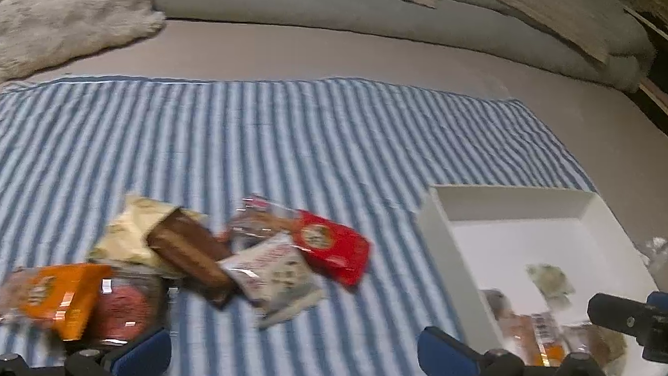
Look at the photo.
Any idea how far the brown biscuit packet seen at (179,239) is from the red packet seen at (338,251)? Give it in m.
~0.138 m.
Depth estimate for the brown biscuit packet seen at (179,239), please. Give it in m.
~0.298 m.
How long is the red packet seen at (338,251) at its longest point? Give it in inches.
~2.9 in.
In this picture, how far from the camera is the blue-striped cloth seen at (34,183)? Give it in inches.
~13.2 in.
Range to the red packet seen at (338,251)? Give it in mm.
~332 mm.
